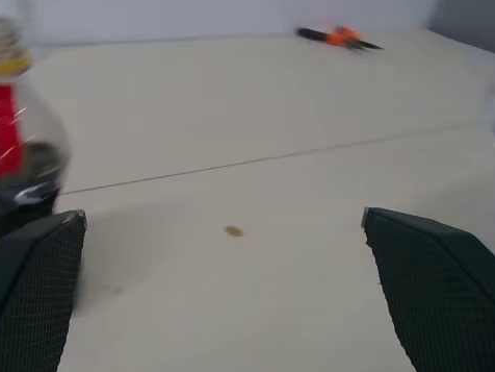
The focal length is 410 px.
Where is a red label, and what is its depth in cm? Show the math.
Location: (0, 103)
Endpoints: (0, 85), (7, 174)
Span in pixels = √((7 − 0)² + (174 − 85)²) = 89 px
Real span ≈ 3.8 cm
Depth = focal length × real span / span in pixels = 410 × 3.8 / 89 = 17.5 cm
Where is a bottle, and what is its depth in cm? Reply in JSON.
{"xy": [2, 140], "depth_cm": 17.3}
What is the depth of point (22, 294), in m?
0.067
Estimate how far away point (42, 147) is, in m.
0.187
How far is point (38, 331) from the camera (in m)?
0.073
